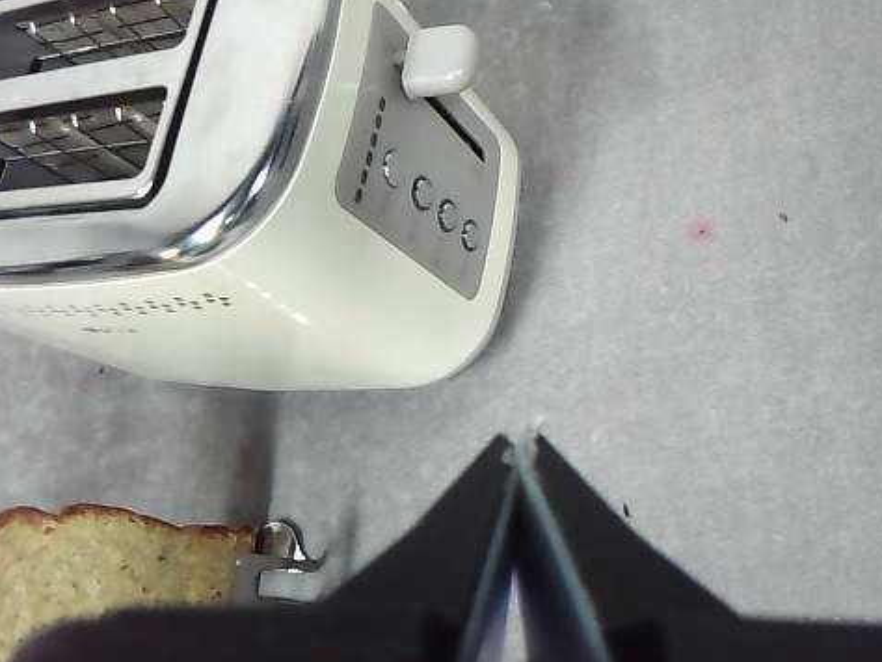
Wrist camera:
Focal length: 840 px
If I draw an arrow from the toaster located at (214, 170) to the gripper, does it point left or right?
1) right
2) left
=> 1)
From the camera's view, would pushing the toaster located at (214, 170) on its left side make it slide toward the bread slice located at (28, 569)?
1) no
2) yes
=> 1)
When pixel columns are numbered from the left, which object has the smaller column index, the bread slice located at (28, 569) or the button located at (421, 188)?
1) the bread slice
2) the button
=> 1)
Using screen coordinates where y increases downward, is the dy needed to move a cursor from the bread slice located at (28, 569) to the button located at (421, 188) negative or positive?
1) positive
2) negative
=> 2)
